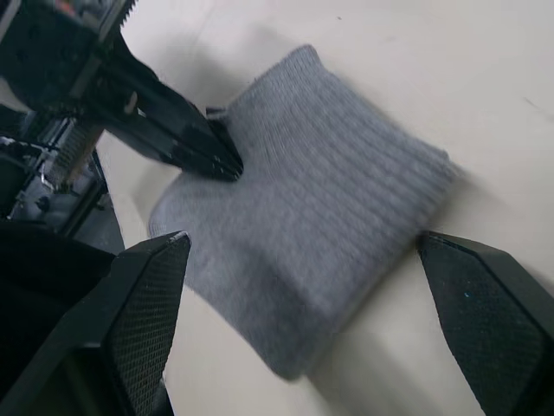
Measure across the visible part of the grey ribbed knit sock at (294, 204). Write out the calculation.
Actual size ≈ 8.8 cm
Endpoints: (213, 305), (372, 110)
Size in the image = √((372 - 213)² + (305 - 110)²) = 252 px
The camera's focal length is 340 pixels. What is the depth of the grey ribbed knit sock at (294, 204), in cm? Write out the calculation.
Distance = focal length · actual size / size in the image = 340 · 8.8 / 252 = 11.9 cm
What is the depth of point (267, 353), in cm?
10.8
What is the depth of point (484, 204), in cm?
9.4
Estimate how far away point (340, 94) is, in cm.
12.0
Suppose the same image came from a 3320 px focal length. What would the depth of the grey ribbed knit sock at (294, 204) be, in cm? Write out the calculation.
Distance = focal length · actual size / size in the image = 3320 · 8.8 / 252 = 115.9 cm
